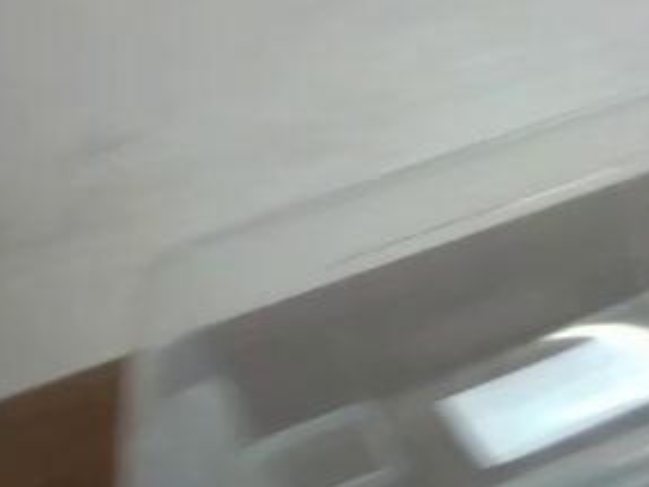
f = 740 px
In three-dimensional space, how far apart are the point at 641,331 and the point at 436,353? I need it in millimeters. Approximately 132 millimeters
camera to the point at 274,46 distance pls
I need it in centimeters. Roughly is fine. Approximately 59 centimeters
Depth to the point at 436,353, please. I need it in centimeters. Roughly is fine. Approximately 49 centimeters
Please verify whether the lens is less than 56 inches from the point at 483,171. Yes
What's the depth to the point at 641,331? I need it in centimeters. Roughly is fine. Approximately 44 centimeters
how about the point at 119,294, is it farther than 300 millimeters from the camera Yes
